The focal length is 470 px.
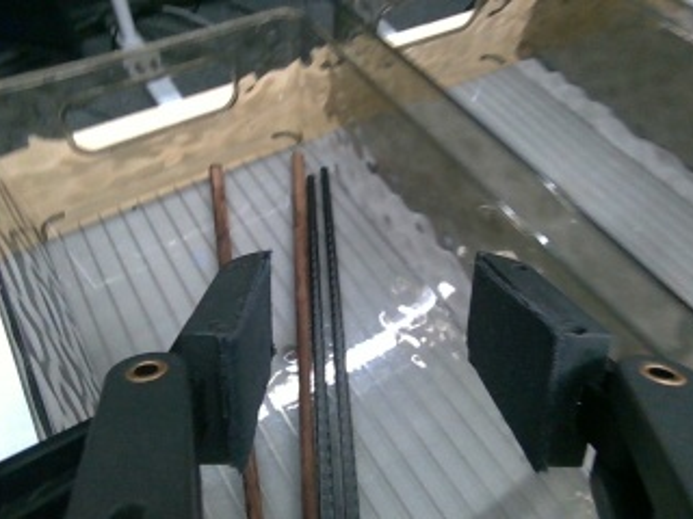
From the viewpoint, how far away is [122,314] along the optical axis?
207mm

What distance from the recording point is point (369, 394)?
7.81 inches

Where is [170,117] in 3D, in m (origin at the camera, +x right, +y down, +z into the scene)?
(-0.087, -0.070, 0.229)

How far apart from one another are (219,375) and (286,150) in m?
0.215

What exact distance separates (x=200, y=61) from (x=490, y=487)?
220 mm

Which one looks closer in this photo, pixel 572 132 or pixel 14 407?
pixel 14 407

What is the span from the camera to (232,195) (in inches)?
9.82

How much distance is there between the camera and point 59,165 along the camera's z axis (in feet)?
0.694

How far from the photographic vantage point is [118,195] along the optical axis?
234 millimetres

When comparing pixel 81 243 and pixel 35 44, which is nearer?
pixel 81 243

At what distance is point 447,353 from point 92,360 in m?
0.154

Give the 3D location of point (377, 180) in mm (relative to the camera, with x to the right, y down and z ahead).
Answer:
(15, -38, 229)

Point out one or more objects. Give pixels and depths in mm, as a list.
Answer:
- bin [141, 141]: 227 mm

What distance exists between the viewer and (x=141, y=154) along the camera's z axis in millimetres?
231

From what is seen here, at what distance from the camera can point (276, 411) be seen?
0.191 m

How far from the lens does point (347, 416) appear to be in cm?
19.2

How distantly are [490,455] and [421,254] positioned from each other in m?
0.091

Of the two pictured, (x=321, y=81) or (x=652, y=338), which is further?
(x=321, y=81)
